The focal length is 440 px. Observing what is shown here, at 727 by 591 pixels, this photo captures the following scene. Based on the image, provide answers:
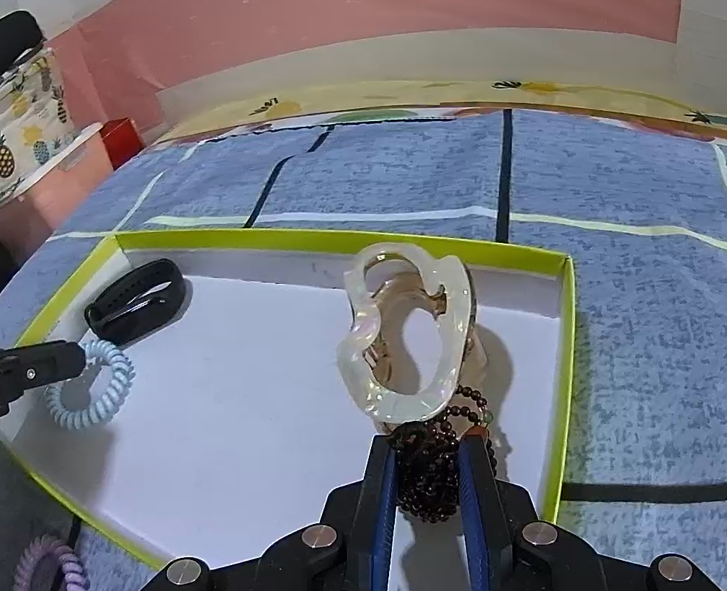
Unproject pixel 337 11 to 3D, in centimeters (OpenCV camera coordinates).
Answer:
(-10.3, -83.3, 110.8)

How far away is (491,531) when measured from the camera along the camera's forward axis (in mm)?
71

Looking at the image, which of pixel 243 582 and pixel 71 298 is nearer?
pixel 243 582

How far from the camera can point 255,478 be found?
153mm

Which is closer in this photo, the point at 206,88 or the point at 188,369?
the point at 188,369

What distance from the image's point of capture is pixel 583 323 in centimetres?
17.5

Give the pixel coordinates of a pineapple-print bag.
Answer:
(2, 151)

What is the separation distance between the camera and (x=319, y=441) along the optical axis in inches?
6.28

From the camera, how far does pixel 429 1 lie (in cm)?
101.5

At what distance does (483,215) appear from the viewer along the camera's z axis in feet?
0.79

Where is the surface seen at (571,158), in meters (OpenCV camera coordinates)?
(0.138, -0.097, 0.268)

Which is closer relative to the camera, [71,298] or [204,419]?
[204,419]

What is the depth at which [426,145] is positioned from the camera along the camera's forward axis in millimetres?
302

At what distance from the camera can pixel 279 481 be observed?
0.492 ft

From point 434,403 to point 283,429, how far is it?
0.07 m

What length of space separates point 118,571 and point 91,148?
148.2 centimetres

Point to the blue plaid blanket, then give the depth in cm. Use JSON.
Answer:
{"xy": [679, 346], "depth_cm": 15.5}

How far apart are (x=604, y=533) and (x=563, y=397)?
48 mm

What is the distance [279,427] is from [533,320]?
0.376 feet
